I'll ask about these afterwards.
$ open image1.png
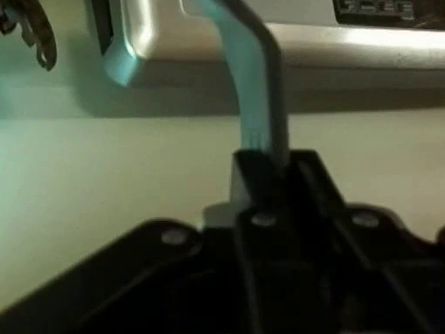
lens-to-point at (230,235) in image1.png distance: 129 millimeters.
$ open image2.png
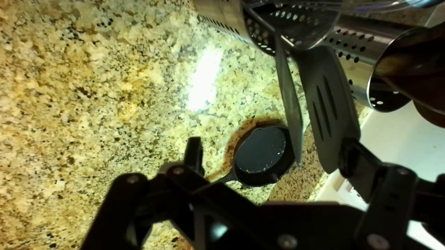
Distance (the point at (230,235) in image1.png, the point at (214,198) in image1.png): 536 millimeters.
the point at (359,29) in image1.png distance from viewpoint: 621 millimeters.
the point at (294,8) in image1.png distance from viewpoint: 584 millimeters.
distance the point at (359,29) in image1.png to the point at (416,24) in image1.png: 78 millimeters.
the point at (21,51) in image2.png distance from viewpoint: 334 millimeters.
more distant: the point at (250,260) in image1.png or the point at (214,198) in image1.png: The point at (214,198) in image1.png.
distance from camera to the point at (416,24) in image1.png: 664 millimeters.
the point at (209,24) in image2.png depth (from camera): 384 millimeters.
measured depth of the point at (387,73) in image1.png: 666 millimeters.
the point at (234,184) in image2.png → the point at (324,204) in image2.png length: 503 millimeters.
